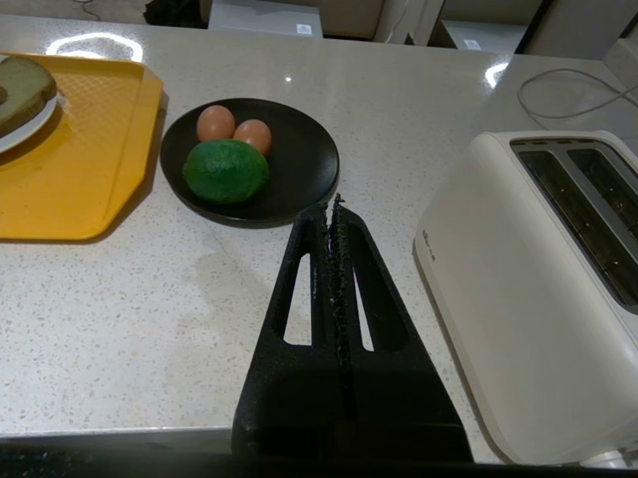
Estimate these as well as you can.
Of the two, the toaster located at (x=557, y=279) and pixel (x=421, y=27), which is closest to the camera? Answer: The toaster located at (x=557, y=279).
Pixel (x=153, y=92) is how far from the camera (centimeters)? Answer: 50.0cm.
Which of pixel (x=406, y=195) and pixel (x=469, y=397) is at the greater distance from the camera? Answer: Pixel (x=406, y=195).
